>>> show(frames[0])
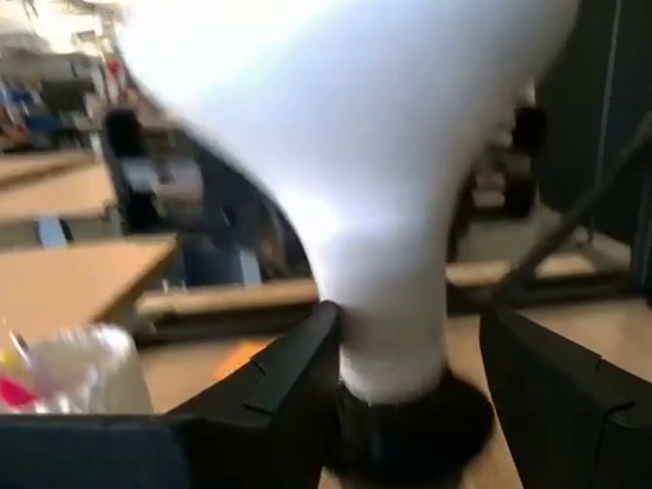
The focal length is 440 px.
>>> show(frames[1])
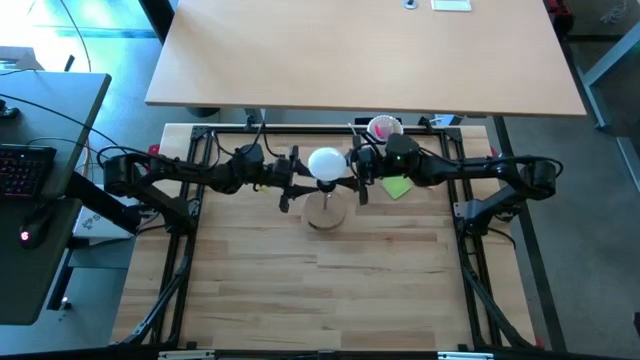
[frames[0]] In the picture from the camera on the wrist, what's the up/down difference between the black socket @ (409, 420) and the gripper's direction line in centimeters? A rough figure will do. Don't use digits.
down three centimetres
